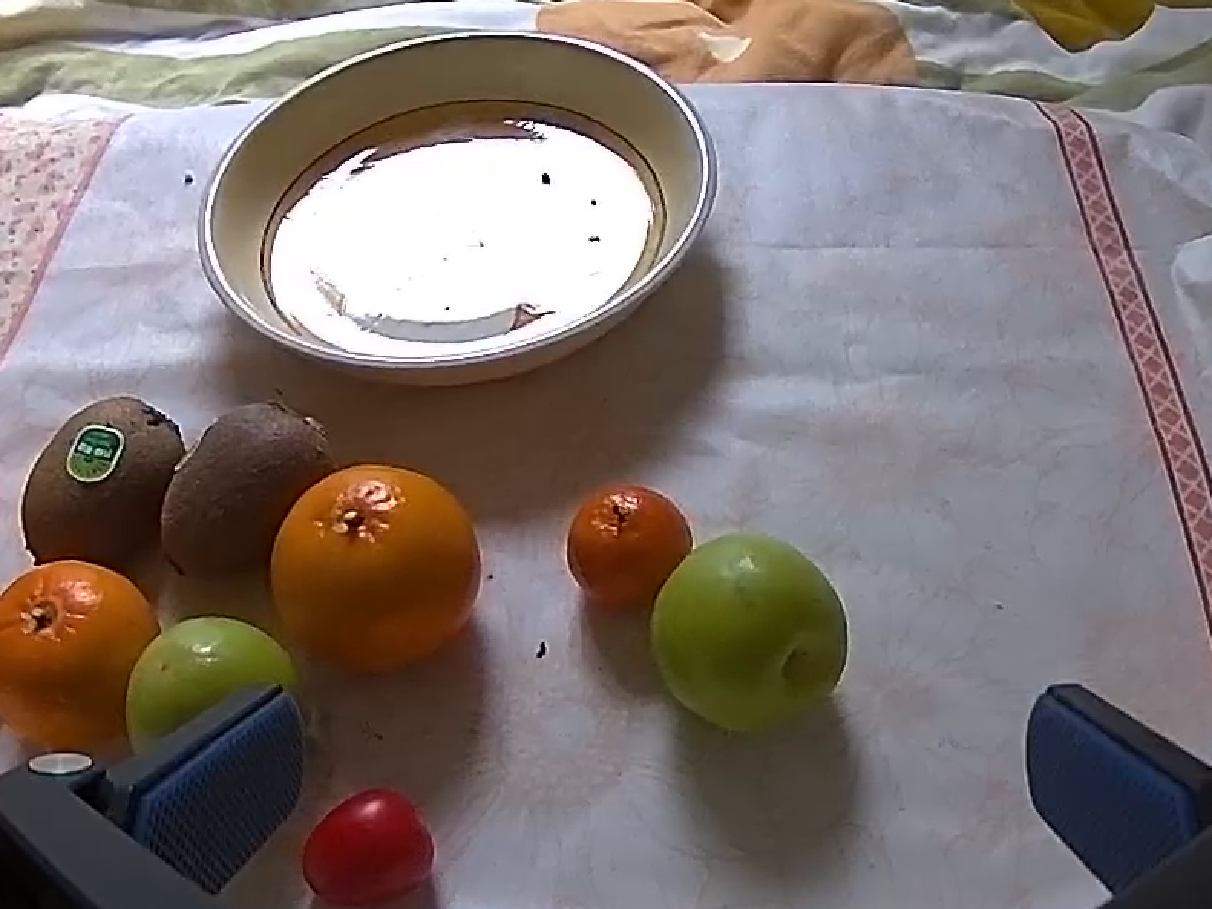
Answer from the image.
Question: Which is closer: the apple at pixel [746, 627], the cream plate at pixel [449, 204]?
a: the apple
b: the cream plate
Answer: a

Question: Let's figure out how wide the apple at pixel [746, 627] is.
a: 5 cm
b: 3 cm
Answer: a

